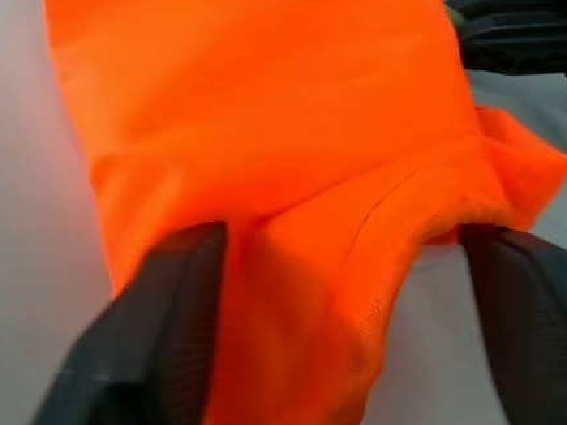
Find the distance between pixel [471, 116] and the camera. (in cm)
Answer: 12 centimetres.
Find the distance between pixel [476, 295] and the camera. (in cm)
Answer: 9 centimetres.
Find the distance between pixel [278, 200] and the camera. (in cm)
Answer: 10 centimetres.
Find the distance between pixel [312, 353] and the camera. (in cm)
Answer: 9 centimetres.
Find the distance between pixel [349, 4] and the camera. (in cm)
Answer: 13 centimetres.
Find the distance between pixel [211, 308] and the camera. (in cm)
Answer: 9 centimetres.
